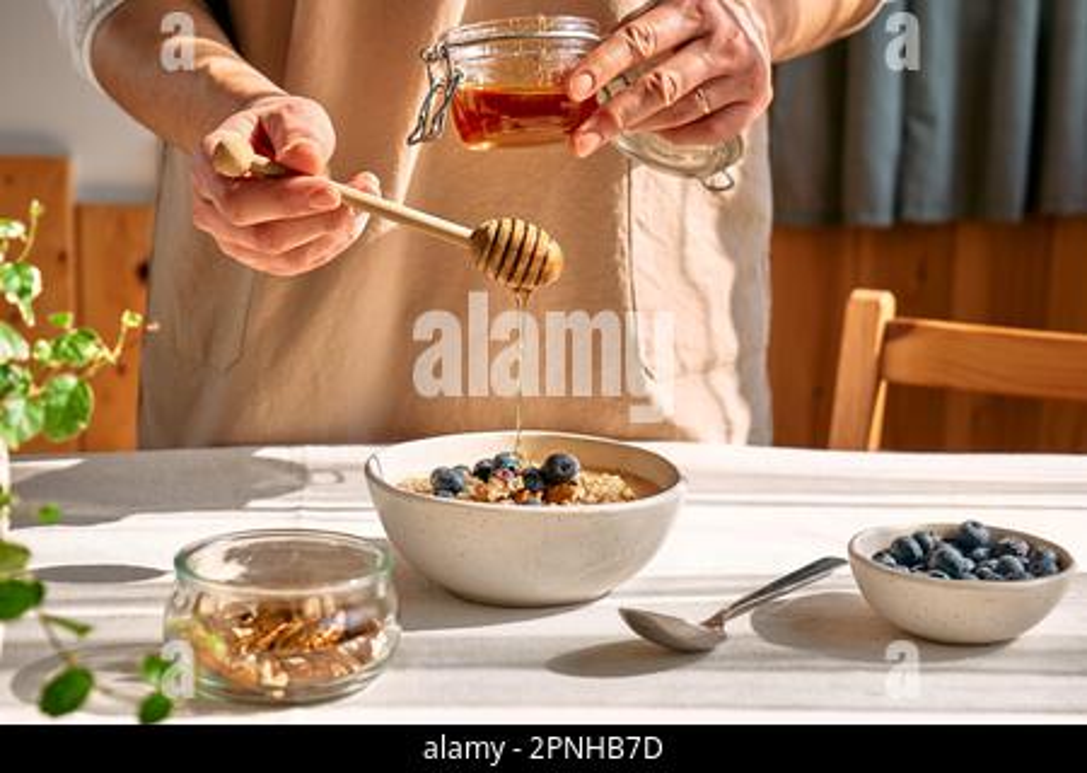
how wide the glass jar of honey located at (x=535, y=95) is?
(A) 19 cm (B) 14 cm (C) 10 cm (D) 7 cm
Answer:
D
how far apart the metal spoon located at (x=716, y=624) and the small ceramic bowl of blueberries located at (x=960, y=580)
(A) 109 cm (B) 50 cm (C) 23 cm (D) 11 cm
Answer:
D
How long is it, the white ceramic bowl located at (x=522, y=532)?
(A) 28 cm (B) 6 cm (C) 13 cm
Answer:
C
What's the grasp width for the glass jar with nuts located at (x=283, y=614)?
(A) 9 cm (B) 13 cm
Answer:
A
